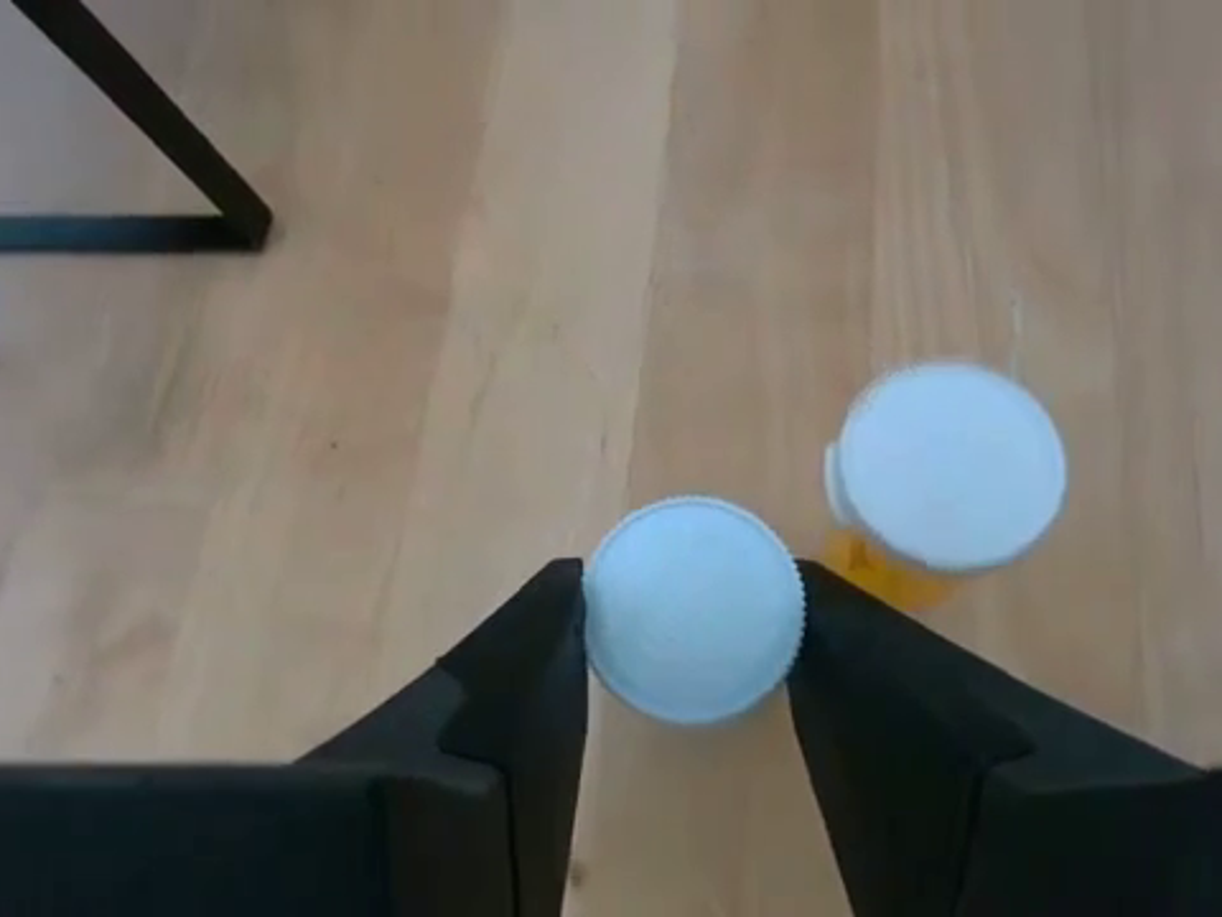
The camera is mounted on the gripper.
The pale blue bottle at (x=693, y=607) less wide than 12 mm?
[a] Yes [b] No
b
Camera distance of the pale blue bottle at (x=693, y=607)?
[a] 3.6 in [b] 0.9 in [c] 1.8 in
a
